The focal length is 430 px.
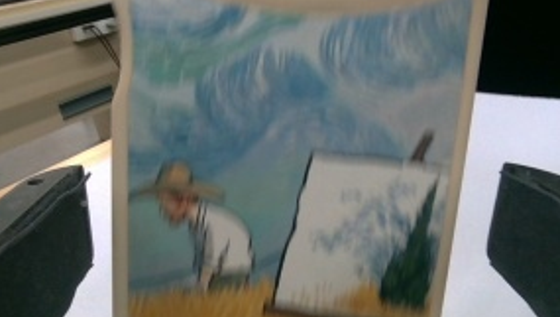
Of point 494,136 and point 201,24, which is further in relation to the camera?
point 494,136

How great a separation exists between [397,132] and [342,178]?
0.01 meters

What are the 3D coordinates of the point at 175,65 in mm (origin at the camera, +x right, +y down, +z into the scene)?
(-18, -16, 74)

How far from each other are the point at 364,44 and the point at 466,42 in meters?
0.02

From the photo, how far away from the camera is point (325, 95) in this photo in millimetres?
79

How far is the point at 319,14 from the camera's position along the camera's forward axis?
0.245 feet

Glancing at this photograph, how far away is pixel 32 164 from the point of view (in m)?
1.96

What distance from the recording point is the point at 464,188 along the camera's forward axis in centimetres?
34.8

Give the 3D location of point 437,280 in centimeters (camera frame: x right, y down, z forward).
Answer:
(3.1, 2.4, 8.7)

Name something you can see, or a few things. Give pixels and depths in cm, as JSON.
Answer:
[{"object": "phone case", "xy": [297, 186], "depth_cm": 8.1}]

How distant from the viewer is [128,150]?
0.248ft

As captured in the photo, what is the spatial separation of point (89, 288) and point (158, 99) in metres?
0.25

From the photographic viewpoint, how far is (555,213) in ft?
0.32

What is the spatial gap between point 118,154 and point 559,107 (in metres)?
0.49

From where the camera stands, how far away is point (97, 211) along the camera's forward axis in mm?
367

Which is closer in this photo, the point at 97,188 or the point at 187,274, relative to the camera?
the point at 187,274

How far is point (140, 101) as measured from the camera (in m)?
0.07
